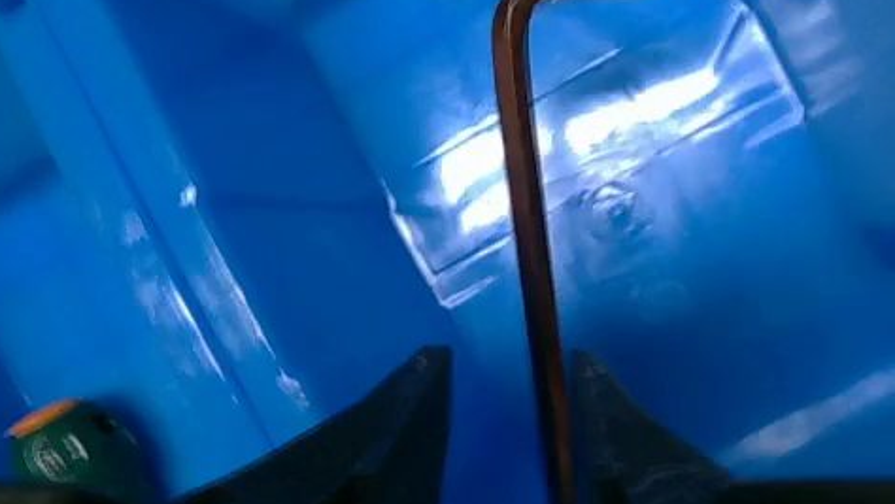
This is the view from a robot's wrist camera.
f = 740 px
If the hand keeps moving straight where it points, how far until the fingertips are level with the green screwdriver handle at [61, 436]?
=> That'd be 2.9 cm.
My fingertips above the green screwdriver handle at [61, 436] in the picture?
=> Yes.
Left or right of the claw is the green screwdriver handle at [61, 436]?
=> I'm going with left.
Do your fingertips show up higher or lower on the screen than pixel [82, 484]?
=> The fingertips are higher in the 2D image.
